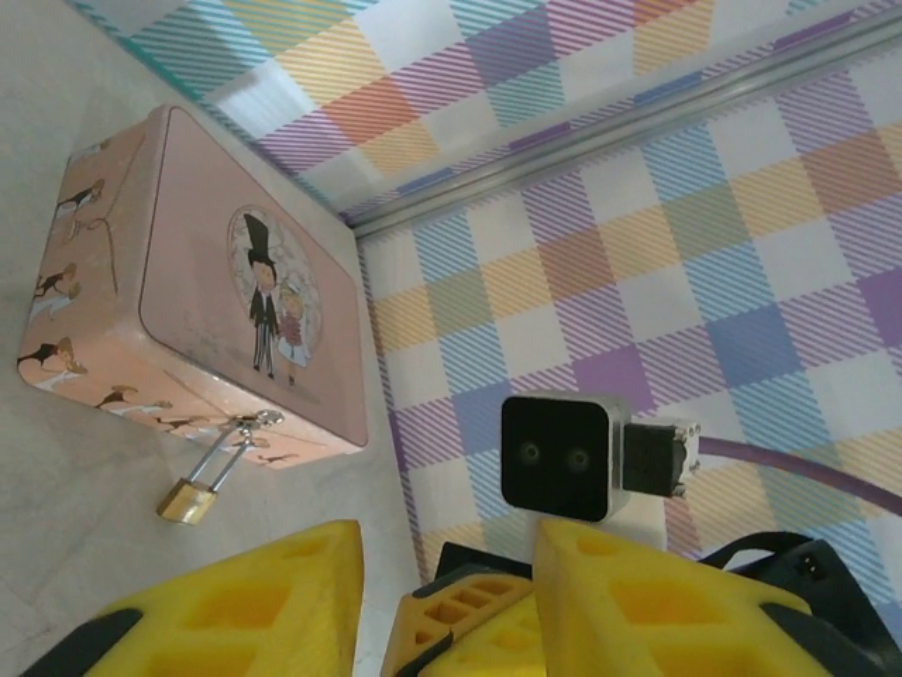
If the left half of the photo were blacked out, could you still see the part of the pink picture tin at (212, 282)?
a: no b: yes
Answer: a
To centre the small brass padlock at (190, 497) in the next shot, should the wrist yaw right or left?
a: right b: left
Answer: b
To protect a centred gripper from the pink picture tin at (212, 282), on which side should a bumper pad go, right or left?
a: left b: right
Answer: a
